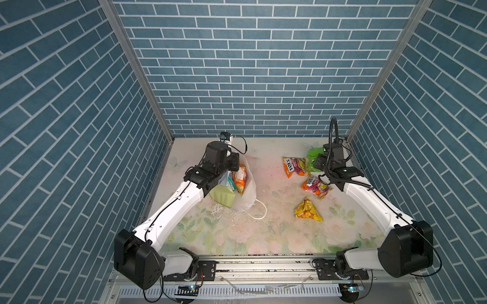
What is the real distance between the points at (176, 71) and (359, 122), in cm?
109.7
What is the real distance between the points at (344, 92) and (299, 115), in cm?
27.0
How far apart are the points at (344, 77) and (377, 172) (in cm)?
53.8
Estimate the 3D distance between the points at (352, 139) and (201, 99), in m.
1.01
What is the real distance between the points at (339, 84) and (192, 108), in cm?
83.4
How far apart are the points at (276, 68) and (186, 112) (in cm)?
58.7
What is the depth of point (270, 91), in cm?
102.4
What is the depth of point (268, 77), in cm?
95.6
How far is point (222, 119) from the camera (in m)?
1.17
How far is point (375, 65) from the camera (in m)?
0.92
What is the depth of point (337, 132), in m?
0.72
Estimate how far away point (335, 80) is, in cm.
97.9
